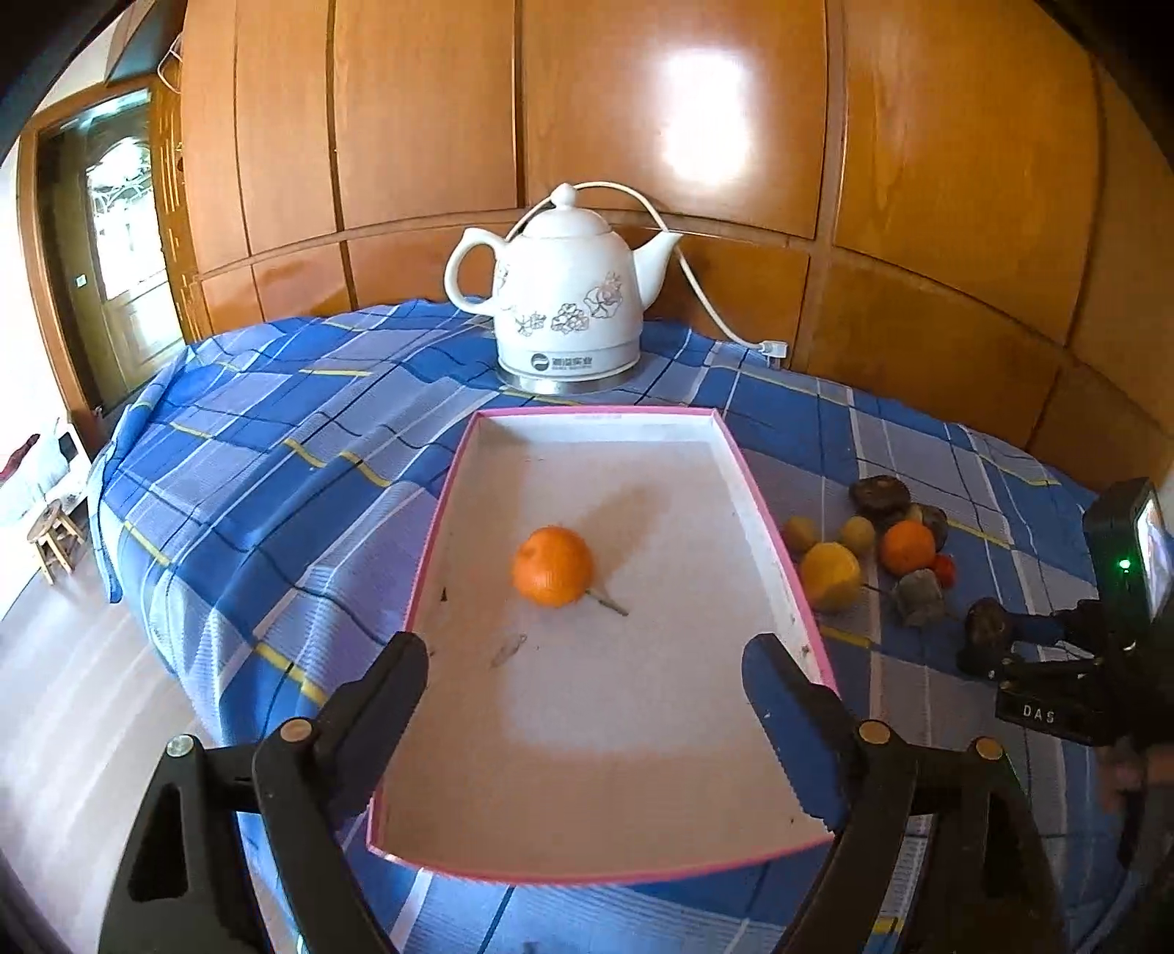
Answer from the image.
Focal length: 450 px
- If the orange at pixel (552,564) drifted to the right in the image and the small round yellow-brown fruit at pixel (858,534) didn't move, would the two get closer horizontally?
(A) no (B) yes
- B
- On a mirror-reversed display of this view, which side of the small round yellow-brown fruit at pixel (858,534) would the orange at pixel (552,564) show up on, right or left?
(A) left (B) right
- B
